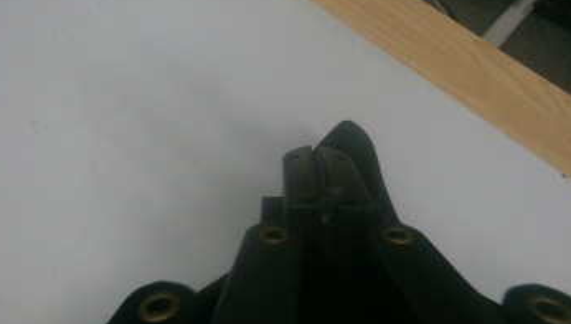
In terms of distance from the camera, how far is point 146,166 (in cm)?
15.5

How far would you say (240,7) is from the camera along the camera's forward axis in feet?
0.697

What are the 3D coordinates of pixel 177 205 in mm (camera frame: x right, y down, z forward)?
(-45, 18, 150)

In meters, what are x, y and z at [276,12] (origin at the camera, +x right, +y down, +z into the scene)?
(-0.006, -0.090, 0.216)

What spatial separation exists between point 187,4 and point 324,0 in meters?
0.105

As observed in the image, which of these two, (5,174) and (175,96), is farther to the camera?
(175,96)

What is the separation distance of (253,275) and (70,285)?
0.336ft

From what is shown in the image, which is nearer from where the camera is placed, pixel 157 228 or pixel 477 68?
pixel 157 228

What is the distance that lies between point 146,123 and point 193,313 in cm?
12.7

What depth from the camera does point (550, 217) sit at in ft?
0.592

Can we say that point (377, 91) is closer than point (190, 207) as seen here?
No

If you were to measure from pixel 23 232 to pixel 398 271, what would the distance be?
0.457ft

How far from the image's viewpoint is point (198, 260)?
0.463 feet

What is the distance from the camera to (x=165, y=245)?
0.141 m

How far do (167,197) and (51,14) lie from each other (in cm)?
12.5

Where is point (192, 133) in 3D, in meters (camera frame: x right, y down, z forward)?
(-0.044, -0.014, 0.167)

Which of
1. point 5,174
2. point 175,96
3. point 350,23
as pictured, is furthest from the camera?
point 350,23

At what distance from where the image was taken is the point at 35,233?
13.5 centimetres

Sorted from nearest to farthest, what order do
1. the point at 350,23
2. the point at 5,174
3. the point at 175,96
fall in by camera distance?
the point at 5,174
the point at 175,96
the point at 350,23

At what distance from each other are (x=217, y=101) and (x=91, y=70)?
0.208ft

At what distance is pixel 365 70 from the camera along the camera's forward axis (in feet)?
0.677

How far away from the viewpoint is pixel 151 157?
158mm

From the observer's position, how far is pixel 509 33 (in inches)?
48.79
